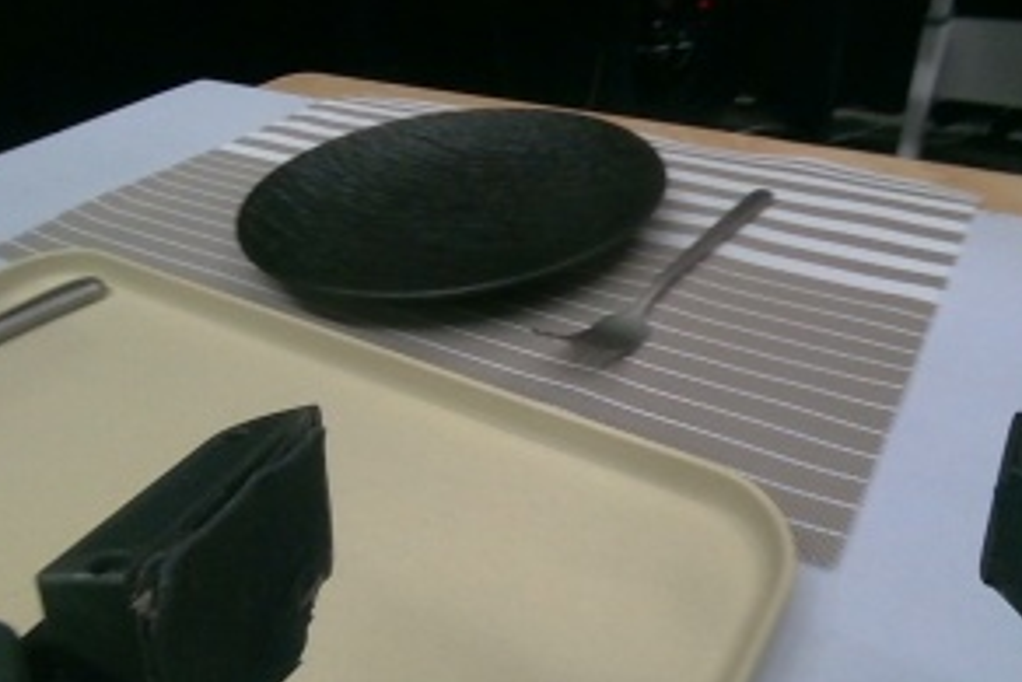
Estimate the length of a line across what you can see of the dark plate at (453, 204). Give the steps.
True span: about 19.9 cm
Edge pixels: (238, 228), (662, 180)
Span in the image = sqrt((662 - 238)^2 + (228 - 180)^2) = 427 px
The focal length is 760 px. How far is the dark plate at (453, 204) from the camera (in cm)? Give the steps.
Depth = focal length * true span / span in the image = 760 * 19.9 / 427 = 35.4 cm
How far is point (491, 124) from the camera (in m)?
0.444
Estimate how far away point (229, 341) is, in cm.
31.4
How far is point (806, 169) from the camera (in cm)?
42.3
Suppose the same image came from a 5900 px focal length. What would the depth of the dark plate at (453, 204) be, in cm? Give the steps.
Depth = focal length * true span / span in the image = 5900 * 19.9 / 427 = 275.0 cm
